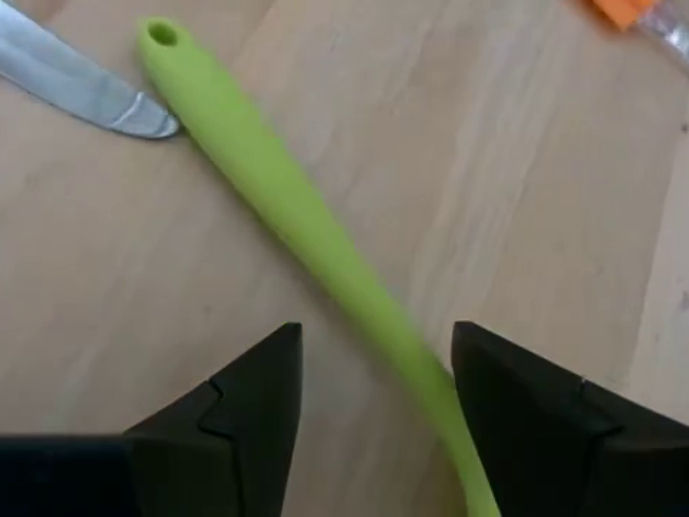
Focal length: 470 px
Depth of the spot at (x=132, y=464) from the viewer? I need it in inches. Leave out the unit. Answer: 1.3
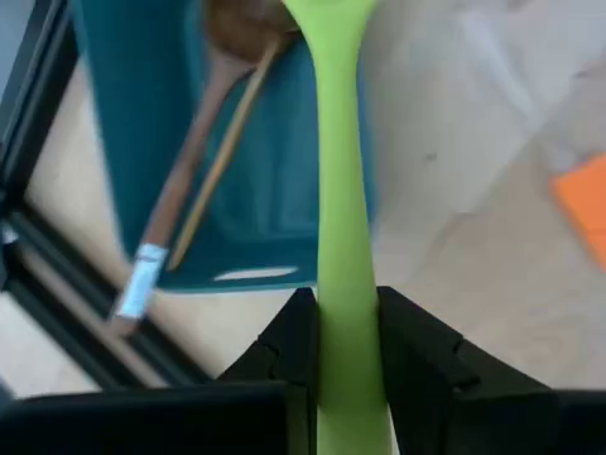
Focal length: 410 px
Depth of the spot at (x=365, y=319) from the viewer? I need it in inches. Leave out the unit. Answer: 3.4
